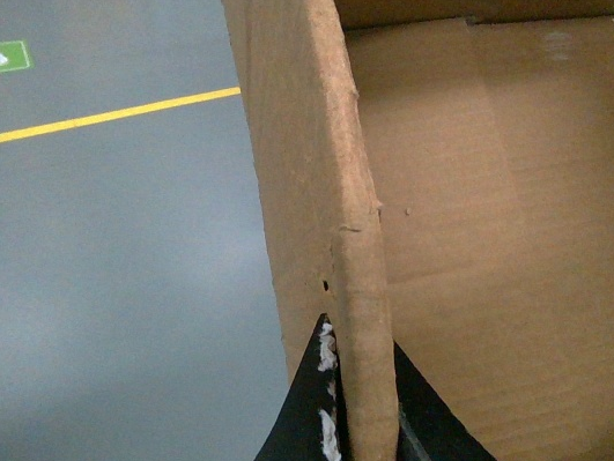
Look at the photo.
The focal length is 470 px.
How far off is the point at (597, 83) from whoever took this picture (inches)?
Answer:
Maybe 12.8 inches.
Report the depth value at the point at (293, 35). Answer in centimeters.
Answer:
Its depth is about 9.1 centimeters.
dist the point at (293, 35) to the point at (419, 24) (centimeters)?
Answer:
~25.2 centimeters
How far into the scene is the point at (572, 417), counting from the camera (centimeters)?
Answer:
Somewhere near 25.9 centimeters.
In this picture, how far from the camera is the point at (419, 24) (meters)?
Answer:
Roughly 0.309 meters.
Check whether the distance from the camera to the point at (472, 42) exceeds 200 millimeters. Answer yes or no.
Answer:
yes
